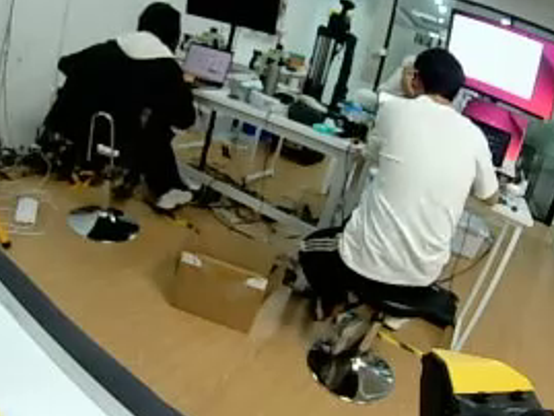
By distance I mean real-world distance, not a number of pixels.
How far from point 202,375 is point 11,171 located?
179.7 cm

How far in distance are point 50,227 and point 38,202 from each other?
0.27 metres

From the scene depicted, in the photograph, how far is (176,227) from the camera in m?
2.33

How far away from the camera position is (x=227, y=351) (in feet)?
5.22

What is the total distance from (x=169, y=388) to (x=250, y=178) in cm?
210.3

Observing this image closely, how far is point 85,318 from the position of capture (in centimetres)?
148.7

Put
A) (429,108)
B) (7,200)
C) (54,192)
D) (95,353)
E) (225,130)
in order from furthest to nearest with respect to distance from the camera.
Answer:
1. (225,130)
2. (54,192)
3. (7,200)
4. (429,108)
5. (95,353)

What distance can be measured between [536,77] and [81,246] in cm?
226.6

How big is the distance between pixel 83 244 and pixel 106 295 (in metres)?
0.40

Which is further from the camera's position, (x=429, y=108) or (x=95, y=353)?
(x=429, y=108)

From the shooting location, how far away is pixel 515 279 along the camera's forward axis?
3.06 meters

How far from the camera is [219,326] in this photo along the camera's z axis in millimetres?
1704

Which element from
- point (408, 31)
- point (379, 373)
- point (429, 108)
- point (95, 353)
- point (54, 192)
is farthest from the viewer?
point (408, 31)

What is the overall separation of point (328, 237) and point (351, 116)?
2.046ft

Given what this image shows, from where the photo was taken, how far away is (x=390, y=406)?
152.5 centimetres

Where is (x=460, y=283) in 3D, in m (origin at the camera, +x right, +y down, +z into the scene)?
(1.252, 0.511, 2.724)

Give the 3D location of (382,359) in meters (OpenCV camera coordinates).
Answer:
(0.475, 0.646, 1.767)

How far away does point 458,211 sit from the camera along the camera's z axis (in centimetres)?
137.4

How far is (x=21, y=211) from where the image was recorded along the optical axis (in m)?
1.88

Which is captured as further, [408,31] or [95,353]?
[408,31]

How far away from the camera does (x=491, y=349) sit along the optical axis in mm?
2069

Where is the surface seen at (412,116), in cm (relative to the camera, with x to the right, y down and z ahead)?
(45.5, -28.6, 135.9)

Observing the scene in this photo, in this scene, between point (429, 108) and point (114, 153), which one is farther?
point (114, 153)
